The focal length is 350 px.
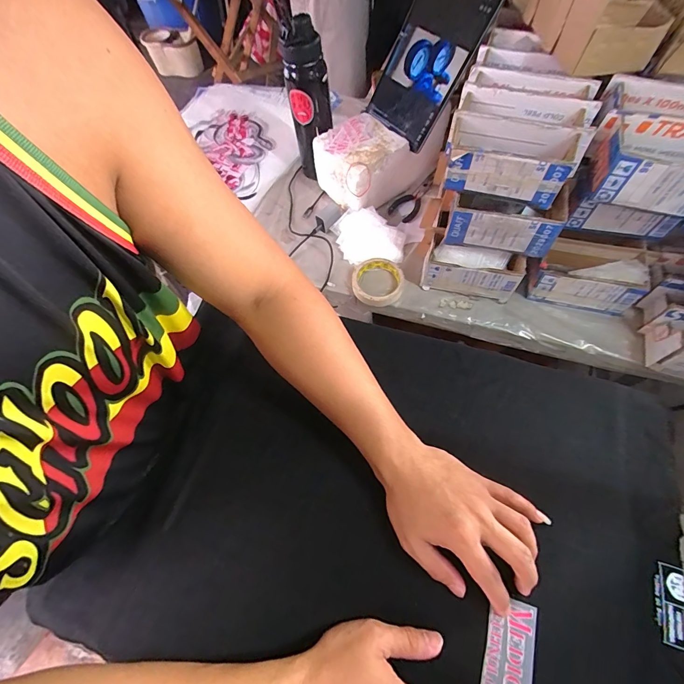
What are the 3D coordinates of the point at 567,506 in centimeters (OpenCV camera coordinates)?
(22.5, 16.5, 35.0)

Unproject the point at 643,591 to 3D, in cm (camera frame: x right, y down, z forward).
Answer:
(28.2, 23.3, 32.7)

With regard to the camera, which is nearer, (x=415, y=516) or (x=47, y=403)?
(x=47, y=403)

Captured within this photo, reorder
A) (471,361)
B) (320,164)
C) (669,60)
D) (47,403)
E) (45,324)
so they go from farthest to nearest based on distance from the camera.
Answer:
(320,164) > (669,60) > (471,361) > (47,403) > (45,324)

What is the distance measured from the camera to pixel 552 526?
342mm

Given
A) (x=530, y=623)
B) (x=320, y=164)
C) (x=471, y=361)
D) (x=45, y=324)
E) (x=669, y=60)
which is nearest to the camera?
(x=45, y=324)

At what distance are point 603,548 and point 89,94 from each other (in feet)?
1.731

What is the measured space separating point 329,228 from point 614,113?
46.4cm

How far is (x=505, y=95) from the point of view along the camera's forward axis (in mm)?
499

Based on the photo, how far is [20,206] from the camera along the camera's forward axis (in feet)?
0.538

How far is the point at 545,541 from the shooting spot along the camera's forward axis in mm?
336

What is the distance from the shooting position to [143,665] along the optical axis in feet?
0.867

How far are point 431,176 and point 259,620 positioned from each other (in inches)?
31.35

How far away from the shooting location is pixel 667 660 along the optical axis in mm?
306

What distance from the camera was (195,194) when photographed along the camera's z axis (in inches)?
9.69

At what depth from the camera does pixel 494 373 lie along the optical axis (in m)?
0.417

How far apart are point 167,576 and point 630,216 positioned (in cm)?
76.3

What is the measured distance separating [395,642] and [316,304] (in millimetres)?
297

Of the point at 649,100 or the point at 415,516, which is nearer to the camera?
the point at 415,516

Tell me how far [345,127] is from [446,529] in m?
0.701

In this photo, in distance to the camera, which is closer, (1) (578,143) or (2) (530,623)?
(2) (530,623)

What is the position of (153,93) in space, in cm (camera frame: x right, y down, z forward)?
(-11.5, -15.2, 21.4)

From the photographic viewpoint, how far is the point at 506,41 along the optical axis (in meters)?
0.570
